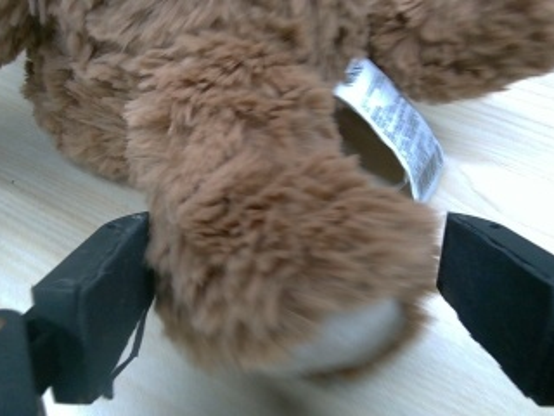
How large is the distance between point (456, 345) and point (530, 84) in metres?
0.169

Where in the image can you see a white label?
(393, 122)

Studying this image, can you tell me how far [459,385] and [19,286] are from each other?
167 mm

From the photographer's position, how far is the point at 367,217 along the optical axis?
80 mm

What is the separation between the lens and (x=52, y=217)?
0.154 metres

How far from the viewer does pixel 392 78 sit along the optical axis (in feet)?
0.486

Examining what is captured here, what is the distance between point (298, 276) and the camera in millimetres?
77

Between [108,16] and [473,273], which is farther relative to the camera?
[108,16]

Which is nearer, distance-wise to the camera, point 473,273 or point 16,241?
point 473,273

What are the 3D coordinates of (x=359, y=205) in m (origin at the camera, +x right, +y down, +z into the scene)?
(0.017, -0.001, 0.081)

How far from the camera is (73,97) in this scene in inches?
5.59

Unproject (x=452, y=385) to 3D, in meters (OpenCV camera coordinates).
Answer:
(0.063, 0.064, 0.137)

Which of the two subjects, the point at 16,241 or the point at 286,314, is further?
the point at 16,241

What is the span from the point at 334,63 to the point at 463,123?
0.345 ft

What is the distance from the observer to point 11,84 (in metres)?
0.189

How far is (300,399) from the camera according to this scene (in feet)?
0.424

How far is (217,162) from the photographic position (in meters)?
0.085
